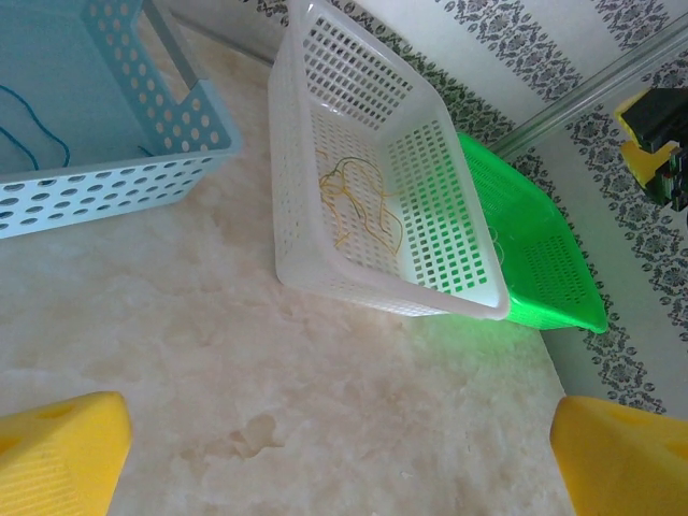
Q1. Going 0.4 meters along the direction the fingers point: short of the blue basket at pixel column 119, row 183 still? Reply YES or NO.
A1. NO

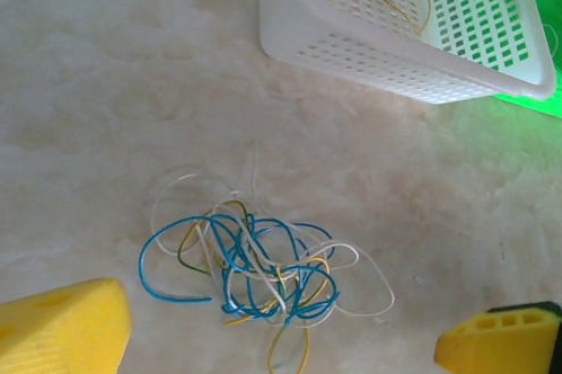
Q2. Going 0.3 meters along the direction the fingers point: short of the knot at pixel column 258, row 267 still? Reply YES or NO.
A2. NO

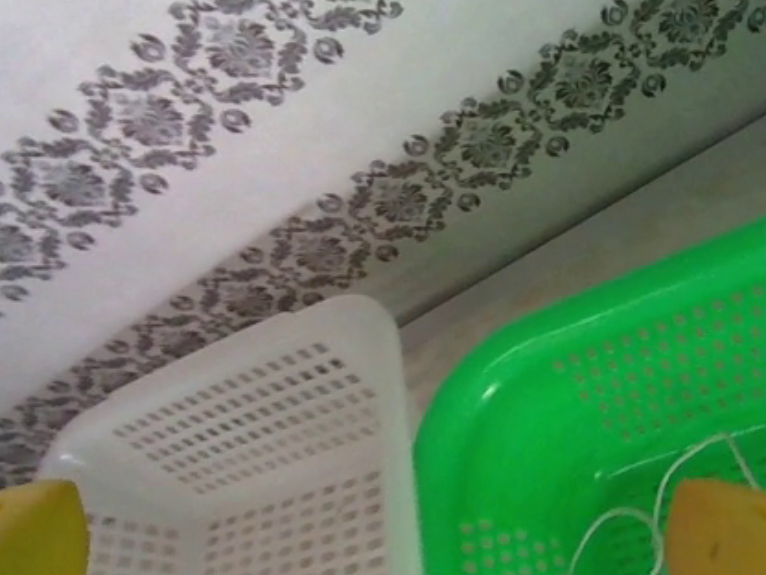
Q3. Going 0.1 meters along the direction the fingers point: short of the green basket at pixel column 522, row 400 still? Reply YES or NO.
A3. YES

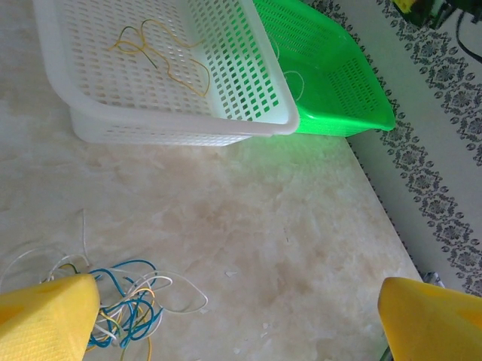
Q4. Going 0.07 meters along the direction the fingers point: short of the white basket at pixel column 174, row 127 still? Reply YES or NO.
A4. YES

